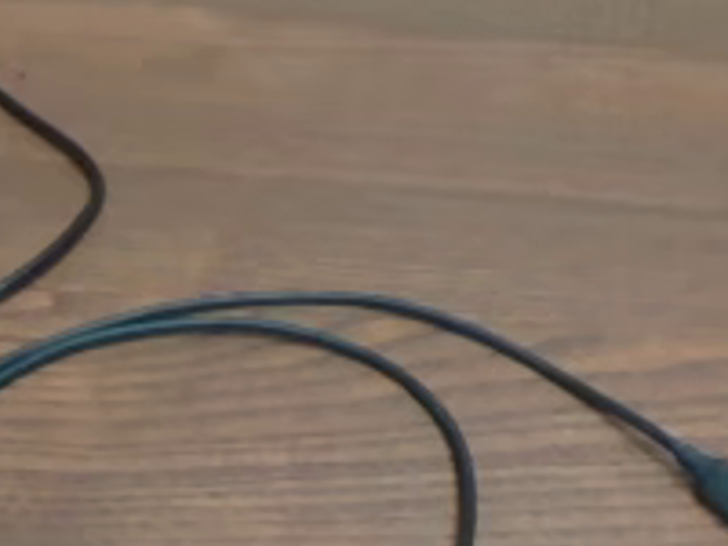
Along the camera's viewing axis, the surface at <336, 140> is 510 millimetres out.
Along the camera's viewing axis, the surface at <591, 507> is 342 millimetres out.
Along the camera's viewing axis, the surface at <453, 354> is 394 millimetres out.
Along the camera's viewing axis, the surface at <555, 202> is 480 millimetres out.
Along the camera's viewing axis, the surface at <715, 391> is 387 millimetres out.
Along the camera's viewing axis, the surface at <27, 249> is 426 millimetres out.
